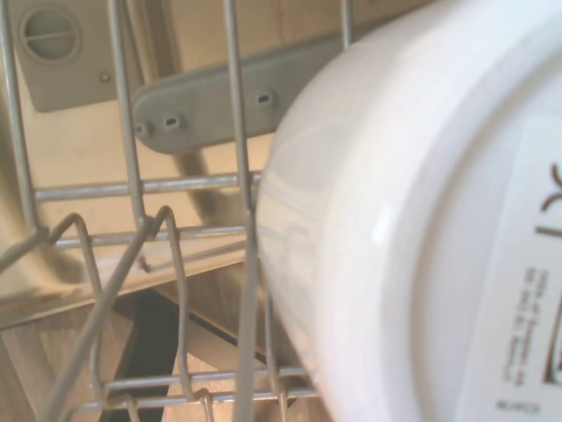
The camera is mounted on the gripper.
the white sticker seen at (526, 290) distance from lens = 2.7 inches
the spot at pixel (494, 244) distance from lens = 2.7 inches
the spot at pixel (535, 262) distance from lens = 2.7 inches
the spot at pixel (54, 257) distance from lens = 16.9 inches
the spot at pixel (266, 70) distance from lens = 7.5 inches
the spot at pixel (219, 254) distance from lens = 18.3 inches
